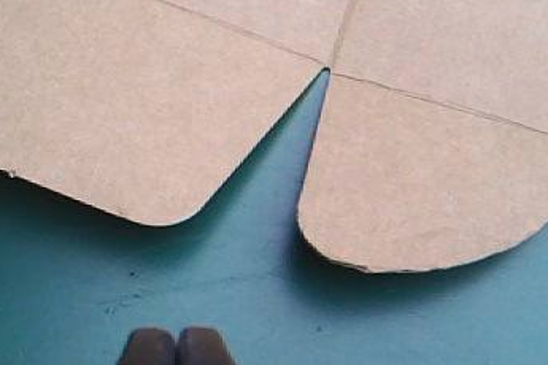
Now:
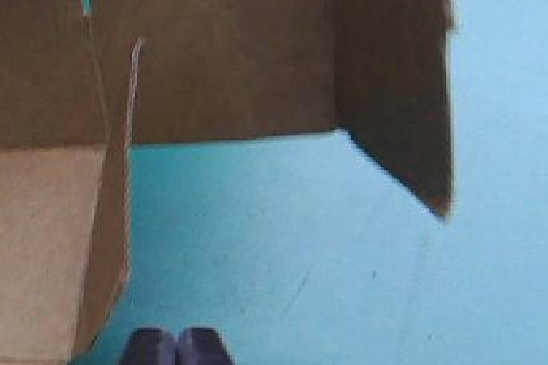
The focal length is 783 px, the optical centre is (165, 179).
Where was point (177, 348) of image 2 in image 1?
on the gripper
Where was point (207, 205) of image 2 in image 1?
out of view
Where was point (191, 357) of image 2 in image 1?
on the gripper
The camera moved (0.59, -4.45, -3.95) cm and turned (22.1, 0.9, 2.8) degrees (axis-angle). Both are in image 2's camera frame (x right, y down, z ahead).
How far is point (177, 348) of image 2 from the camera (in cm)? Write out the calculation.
In image 1: it moves with the camera, so can't triangulate
Estimated depth ~ 11.0 cm
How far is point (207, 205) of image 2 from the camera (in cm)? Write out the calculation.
In image 1: out of view, so can't triangulate
Estimated depth ~ 45.4 cm
